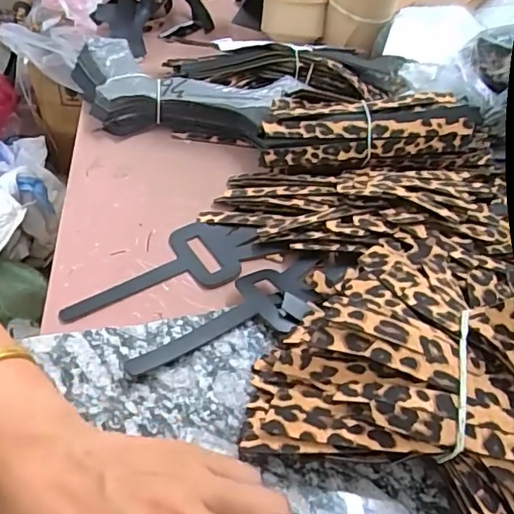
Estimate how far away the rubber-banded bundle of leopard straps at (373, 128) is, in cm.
46.9
